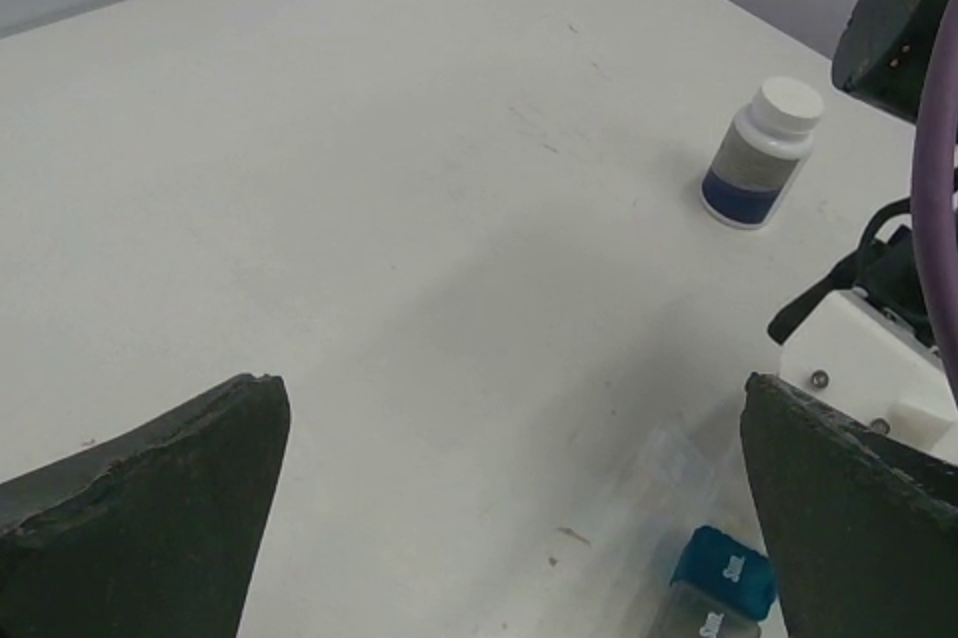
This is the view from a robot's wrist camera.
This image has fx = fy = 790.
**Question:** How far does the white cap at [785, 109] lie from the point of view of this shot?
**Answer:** 44.0cm

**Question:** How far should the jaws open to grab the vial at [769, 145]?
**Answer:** 4.6cm

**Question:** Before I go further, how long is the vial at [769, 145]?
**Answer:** 9.3cm

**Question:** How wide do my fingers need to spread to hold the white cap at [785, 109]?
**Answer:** 3.7cm

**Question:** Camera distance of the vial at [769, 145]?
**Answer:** 45.2cm

